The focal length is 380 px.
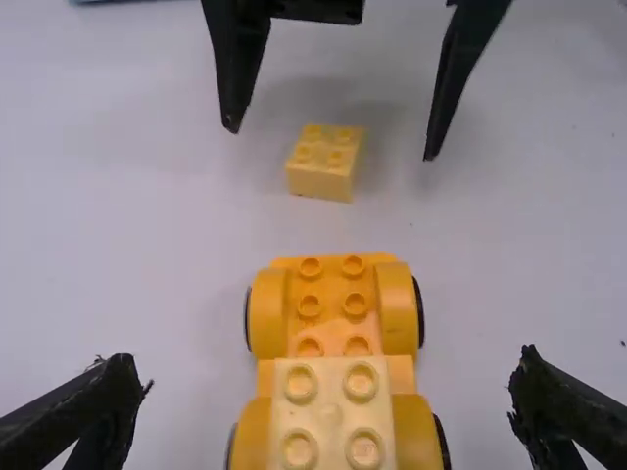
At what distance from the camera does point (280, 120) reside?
0.801 ft

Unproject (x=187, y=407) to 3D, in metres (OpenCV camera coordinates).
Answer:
(-0.051, 0.064, 0.143)

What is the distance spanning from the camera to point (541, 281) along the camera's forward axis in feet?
0.533

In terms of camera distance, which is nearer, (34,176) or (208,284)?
(208,284)

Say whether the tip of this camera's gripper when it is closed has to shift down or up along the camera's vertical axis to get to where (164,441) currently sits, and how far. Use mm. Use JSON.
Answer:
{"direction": "down", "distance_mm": 38}

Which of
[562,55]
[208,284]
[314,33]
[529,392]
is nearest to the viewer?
[529,392]

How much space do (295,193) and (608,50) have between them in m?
0.246

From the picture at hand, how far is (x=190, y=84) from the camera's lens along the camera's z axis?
27.9cm

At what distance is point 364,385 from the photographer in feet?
0.353

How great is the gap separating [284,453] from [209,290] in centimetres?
9.1

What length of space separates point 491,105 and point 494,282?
13.0 cm

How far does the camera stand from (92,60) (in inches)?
12.36

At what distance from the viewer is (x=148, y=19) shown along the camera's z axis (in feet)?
1.163

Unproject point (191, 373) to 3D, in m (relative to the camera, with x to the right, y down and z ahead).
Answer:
(-0.052, 0.053, 0.151)

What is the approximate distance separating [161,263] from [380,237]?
106 millimetres

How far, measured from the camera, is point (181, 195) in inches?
8.30

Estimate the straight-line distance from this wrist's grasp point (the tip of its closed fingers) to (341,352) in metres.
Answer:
0.032

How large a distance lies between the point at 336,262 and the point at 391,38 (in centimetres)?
22.7

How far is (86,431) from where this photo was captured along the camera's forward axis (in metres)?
0.075

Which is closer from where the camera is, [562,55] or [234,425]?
[234,425]

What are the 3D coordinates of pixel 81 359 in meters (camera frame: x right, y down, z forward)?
(-0.100, 0.050, 0.157)

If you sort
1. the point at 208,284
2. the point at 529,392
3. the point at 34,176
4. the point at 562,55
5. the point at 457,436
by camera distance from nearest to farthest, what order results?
the point at 529,392 < the point at 457,436 < the point at 208,284 < the point at 34,176 < the point at 562,55

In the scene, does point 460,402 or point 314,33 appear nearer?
point 460,402

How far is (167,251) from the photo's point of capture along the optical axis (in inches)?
7.41

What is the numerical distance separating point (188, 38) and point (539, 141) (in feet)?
0.938

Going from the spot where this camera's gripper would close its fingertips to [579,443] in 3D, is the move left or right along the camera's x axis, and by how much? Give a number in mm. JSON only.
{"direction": "right", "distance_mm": 48}

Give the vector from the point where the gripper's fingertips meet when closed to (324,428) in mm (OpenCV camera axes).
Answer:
(0, 16, 6)
